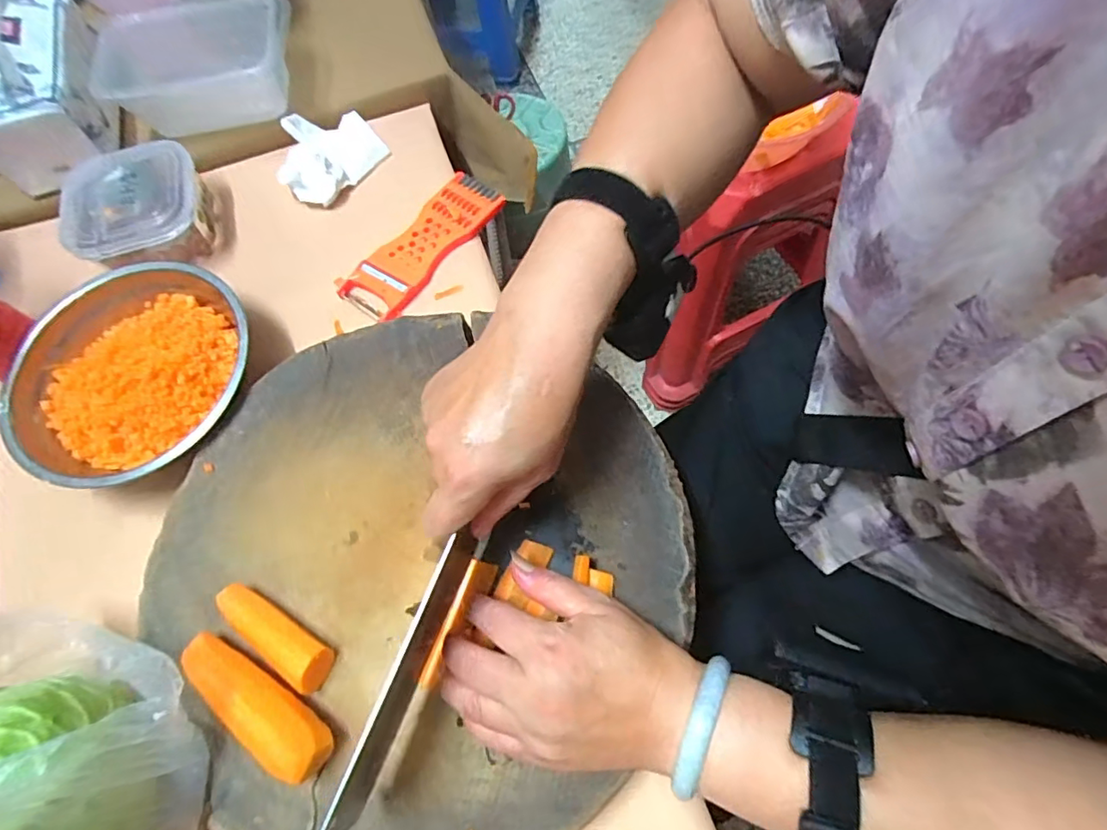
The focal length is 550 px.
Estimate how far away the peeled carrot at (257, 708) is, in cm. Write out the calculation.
Edge pixels: (190, 642), (318, 770)
Physical size ~ 10.6 cm
Size in the image = sqrt((318 - 190)**2 + (770 - 642)**2) = 181 px
Distance from the camera = focal length * physical size / size in the image = 550 * 10.6 / 181 = 32.2 cm
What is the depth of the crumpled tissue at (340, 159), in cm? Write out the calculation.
Edge pixels: (286, 155), (389, 155)
Physical size ~ 10.0 cm
Size in the image = 389 - 286 = 103 px
Distance from the camera = focal length * physical size / size in the image = 550 * 10.0 / 103 = 53.4 cm
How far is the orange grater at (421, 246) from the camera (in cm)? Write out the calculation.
Edge pixels: (359, 309), (488, 187)
Physical size ~ 16.3 cm
Size in the image = sqrt((488 - 359)**2 + (309 - 187)**2) = 178 px
Distance from the camera = focal length * physical size / size in the image = 550 * 16.3 / 178 = 50.4 cm
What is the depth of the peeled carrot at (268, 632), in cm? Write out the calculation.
Edge pixels: (220, 590), (325, 681)
Physical size ~ 8.5 cm
Size in the image = sqrt((325 - 220)**2 + (681 - 590)**2) = 139 px
Distance from the camera = focal length * physical size / size in the image = 550 * 8.5 / 139 = 33.6 cm
